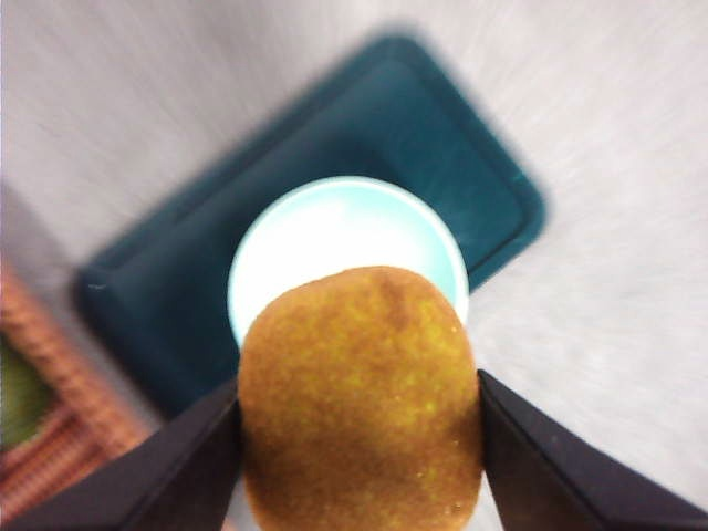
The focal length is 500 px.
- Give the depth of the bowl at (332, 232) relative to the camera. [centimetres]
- Close to 30.0 cm.
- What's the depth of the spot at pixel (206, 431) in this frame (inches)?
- About 3.7 in.
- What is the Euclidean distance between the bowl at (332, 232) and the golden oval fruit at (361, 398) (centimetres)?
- Looks like 20.6 cm.
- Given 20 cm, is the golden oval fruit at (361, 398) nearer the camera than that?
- yes
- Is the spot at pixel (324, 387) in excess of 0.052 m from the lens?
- yes
